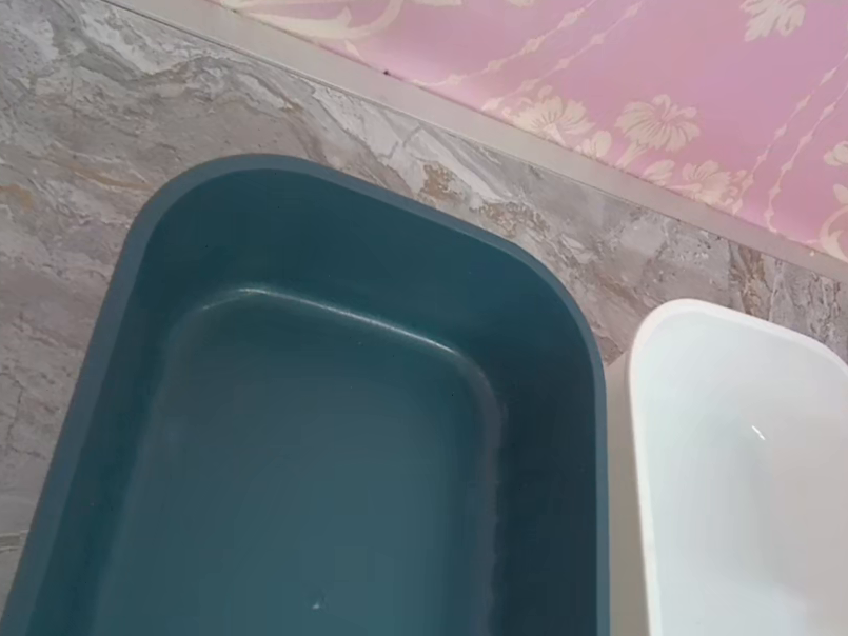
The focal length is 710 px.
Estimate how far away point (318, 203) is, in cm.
24.4
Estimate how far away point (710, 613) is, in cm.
33.6
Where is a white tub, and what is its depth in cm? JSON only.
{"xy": [764, 552], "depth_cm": 36.4}
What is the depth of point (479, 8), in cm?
34.7
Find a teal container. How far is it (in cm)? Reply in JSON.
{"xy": [315, 565], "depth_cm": 25.5}
